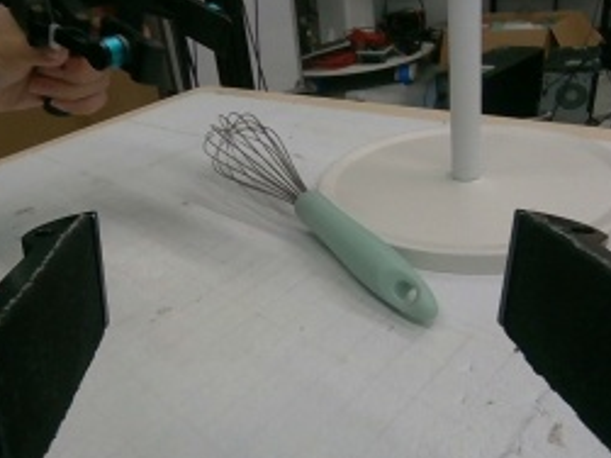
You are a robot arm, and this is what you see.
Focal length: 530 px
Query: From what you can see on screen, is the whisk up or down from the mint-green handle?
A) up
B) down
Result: A
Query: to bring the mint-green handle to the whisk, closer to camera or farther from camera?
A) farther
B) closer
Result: A
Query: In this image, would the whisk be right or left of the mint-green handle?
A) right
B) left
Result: B
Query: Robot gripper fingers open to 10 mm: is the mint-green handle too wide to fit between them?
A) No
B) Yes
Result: B
